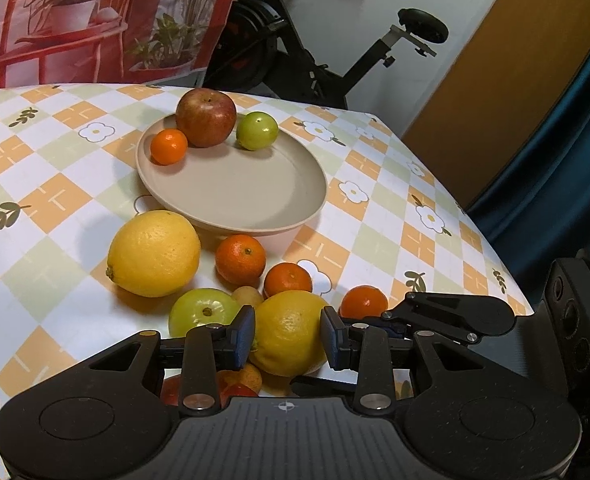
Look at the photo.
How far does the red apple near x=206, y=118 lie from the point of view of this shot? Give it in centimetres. 27.2 centimetres
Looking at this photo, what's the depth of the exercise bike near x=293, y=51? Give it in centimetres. 109.3 centimetres
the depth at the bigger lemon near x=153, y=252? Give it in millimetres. 163 millimetres
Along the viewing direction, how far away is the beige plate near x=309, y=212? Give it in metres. 0.282 metres
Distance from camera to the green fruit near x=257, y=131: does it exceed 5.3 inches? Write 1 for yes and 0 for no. 1
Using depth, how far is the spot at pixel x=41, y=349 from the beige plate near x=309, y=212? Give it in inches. 9.9 inches
